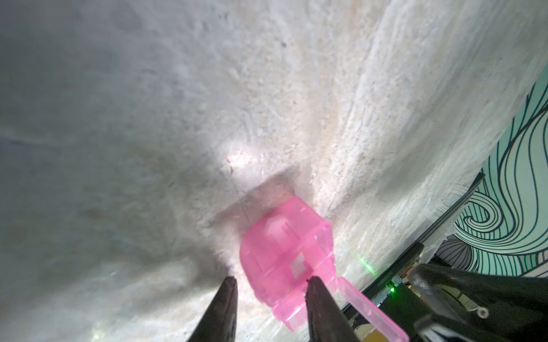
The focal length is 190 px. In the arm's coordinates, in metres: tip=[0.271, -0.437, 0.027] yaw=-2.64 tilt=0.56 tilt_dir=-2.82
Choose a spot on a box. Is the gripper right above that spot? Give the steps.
Box: pixel (284, 251)
Spot straight below the gripper: (270, 283)
Gap right in the picture ≈ 0.005 m
Gap up in the picture ≈ 0.022 m
Picture right, in the arm's axes = (cos(yaw), sin(yaw)) = (cos(-2.64), sin(-2.64)) = (-0.877, -0.481)
Picture up, in the arm's axes = (-sin(yaw), cos(yaw)) = (0.481, -0.877)
Move = gap right · picture right + gap up · picture up = 0.005 · (-0.877, -0.481) + 0.022 · (0.481, -0.877) = (0.006, -0.022) m
Goal = tip + move = (0.271, -0.437) + (0.006, -0.022) = (0.277, -0.459) m
Length of the move = √(0.006² + (-0.022)²) = 0.023 m
Lined up (within 0.02 m)? 0.023 ≥ 0.02, so no
